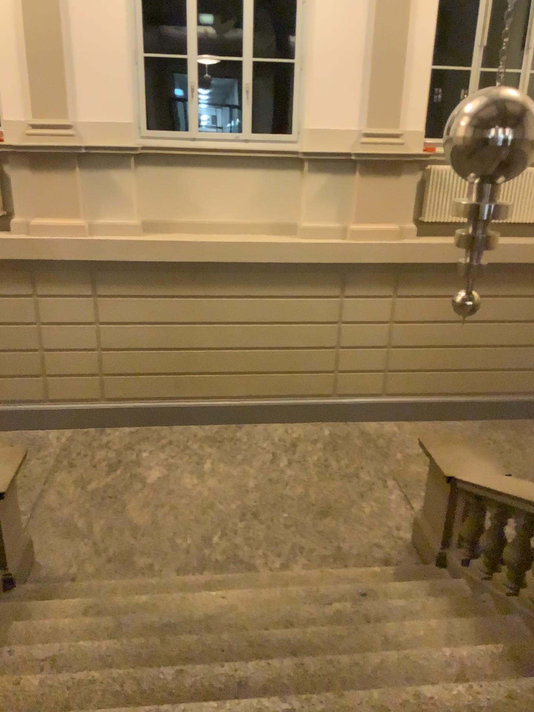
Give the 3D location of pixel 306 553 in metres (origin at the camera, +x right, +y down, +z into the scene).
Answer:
(0.32, 1.64, 4.69)

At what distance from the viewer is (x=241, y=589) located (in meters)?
3.94

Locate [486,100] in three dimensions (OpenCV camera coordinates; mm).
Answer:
(1335, -1499, 3555)

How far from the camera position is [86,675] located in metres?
2.83

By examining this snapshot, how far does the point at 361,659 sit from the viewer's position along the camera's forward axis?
2904 mm

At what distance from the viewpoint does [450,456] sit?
14.3 feet

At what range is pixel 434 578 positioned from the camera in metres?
4.12

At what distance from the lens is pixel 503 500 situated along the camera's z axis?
371cm

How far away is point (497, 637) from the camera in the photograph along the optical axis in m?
3.19

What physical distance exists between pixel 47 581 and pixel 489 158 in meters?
4.08

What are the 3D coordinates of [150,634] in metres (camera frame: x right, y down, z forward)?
(-0.64, 1.59, 3.27)

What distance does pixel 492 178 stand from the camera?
3.80 metres

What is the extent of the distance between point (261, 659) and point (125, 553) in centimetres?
206

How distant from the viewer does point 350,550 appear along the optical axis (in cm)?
476
